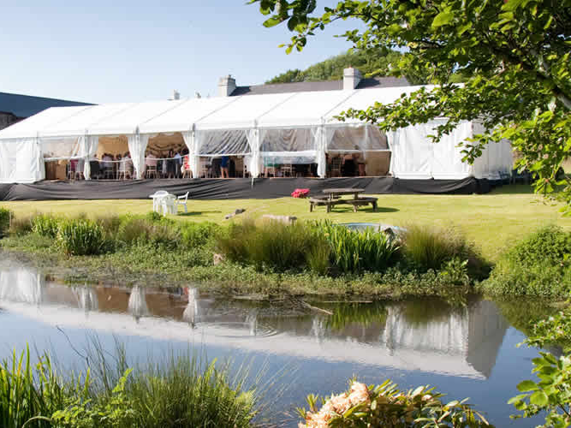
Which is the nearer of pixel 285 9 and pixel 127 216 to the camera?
pixel 285 9

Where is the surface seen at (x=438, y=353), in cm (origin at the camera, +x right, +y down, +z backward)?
(150, 136, -684)

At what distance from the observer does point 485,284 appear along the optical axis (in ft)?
31.0

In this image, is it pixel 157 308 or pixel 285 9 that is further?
pixel 157 308

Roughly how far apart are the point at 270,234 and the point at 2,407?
697 centimetres

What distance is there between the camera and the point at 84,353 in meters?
6.32

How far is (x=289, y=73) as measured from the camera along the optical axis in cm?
5982

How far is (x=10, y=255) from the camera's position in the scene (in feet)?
42.7

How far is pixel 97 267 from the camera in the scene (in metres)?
11.4

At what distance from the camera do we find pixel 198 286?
983 centimetres

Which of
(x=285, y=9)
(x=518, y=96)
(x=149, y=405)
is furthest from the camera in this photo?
(x=149, y=405)

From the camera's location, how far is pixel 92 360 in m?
4.98

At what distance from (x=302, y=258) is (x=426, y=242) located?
185 cm

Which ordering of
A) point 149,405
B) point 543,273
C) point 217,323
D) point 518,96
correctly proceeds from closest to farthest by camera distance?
point 518,96 → point 149,405 → point 217,323 → point 543,273

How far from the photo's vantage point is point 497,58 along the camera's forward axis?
88.1 inches

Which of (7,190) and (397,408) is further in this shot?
(7,190)

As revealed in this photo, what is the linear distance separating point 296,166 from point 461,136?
210 inches

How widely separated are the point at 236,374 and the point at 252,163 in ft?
54.6

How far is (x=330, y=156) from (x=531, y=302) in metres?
14.4

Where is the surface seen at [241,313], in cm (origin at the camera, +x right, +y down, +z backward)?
(-52, 118, -816)

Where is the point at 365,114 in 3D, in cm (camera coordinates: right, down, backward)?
(42, -53, -368)

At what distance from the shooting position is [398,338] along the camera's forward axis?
23.8 ft

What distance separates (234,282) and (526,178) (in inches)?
650
